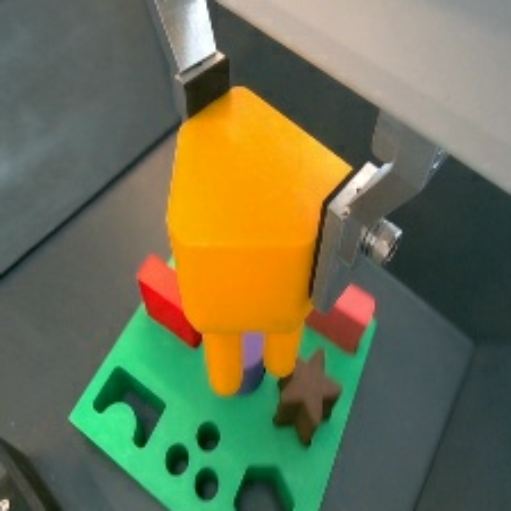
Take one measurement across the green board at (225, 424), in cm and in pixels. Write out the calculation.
Actual span ~ 23.8 cm
Edge pixels: (90, 382), (333, 458)
Span in pixels = sqrt((333 - 90)**2 + (458 - 382)**2) = 255 px
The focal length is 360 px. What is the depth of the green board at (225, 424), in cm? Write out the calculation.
Depth = focal length * actual span / span in pixels = 360 * 23.8 / 255 = 33.6 cm
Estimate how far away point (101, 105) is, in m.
0.503
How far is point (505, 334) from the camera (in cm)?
40.8
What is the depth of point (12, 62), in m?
0.440
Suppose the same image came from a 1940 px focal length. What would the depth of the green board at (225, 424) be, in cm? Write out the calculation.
Depth = focal length * actual span / span in pixels = 1940 * 23.8 / 255 = 181.1 cm
